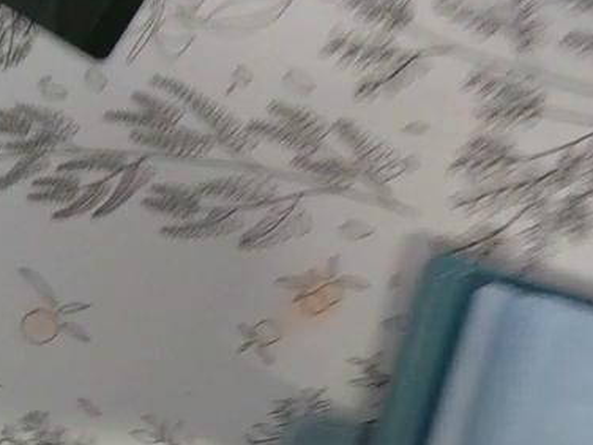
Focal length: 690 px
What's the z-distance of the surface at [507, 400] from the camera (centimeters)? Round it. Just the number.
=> 15
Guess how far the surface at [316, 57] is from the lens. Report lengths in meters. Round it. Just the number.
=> 0.16
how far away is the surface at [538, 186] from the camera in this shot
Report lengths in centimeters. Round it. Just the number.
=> 16
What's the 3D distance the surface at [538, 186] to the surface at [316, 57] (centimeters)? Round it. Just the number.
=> 6
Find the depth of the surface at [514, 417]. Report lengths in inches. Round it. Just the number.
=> 6
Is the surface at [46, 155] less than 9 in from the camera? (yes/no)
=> yes
